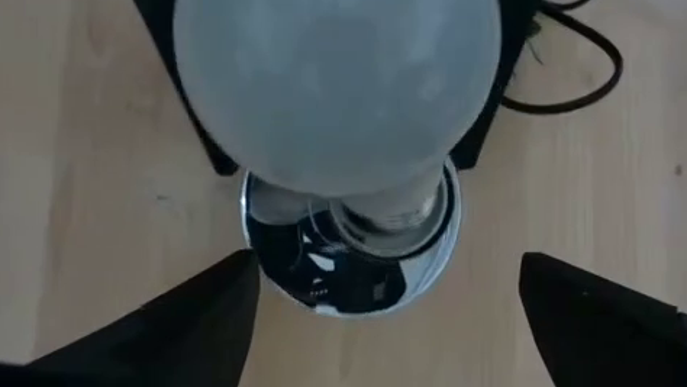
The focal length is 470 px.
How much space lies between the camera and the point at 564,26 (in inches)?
9.63

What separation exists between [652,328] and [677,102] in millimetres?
240

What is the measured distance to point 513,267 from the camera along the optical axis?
0.753 ft

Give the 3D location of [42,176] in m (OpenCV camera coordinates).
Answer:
(-0.126, -0.007, 0.196)

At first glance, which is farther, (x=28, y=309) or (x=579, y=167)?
(x=579, y=167)

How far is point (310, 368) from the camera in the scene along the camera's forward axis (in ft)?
0.69

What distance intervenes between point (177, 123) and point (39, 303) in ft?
0.30

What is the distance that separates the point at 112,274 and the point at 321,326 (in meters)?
0.09

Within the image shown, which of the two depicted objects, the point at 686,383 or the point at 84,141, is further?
the point at 84,141

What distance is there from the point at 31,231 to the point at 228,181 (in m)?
0.08

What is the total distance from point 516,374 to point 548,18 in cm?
18.0

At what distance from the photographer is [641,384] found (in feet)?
0.23

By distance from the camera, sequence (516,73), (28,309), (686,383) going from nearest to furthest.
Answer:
(686,383)
(28,309)
(516,73)

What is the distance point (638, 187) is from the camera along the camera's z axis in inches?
9.65

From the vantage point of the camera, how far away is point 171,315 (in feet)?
0.24

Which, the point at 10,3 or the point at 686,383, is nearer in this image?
the point at 686,383

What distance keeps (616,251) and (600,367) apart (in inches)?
7.42

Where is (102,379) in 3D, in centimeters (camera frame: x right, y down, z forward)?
(-2.7, 2.1, 5.3)

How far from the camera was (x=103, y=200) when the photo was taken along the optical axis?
0.653ft

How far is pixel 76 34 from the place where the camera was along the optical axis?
0.662 ft

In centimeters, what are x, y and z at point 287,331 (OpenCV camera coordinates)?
(-2.5, 6.1, 20.9)

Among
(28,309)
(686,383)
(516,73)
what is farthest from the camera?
(516,73)

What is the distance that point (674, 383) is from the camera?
0.06m
